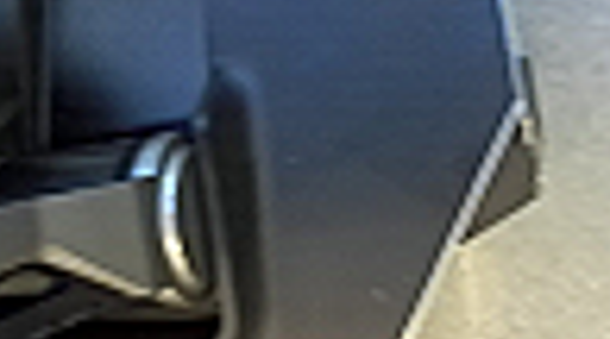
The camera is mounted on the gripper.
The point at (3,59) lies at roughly 49.3 cm from the camera.
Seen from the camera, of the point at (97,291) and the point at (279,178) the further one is the point at (279,178).
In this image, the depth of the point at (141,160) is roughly 38.0 cm.
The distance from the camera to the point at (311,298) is 41.5 cm.
